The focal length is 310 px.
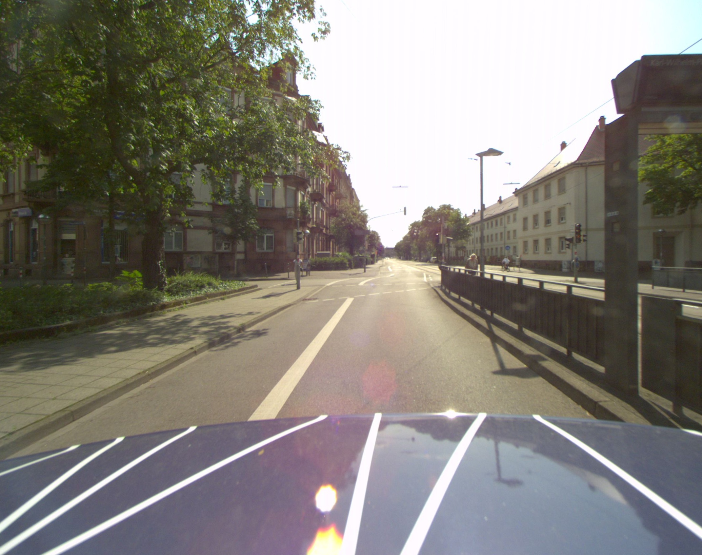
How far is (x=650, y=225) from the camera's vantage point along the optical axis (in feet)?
80.6

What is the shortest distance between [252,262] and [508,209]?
48585 mm

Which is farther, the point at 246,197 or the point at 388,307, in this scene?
the point at 246,197

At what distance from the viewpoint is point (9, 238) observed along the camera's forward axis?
74.8 feet

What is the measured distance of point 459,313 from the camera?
7.77m

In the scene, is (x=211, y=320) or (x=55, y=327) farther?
(x=211, y=320)

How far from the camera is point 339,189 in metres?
50.8

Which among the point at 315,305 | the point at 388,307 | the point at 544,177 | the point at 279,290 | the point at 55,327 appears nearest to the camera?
the point at 55,327

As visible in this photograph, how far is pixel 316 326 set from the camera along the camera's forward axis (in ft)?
26.1

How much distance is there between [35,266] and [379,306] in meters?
22.8

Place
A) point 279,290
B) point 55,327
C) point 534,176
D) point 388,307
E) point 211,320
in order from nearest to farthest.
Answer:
point 55,327 → point 211,320 → point 388,307 → point 279,290 → point 534,176

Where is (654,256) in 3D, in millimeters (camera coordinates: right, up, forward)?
(26608, 1807, 24648)

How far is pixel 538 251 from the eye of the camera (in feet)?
113

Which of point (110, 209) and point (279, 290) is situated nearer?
point (279, 290)

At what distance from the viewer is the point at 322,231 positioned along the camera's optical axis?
35.6 meters

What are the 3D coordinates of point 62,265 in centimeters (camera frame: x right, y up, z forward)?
(-1740, 81, 2046)

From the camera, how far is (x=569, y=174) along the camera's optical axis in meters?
27.7

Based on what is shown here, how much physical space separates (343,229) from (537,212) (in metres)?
24.0

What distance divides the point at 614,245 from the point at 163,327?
8.36 meters

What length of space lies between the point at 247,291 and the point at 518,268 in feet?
109

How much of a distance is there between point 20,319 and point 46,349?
812mm

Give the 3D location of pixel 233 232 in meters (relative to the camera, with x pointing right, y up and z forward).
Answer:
(-7.68, 2.99, 21.13)

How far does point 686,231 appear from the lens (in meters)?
23.3
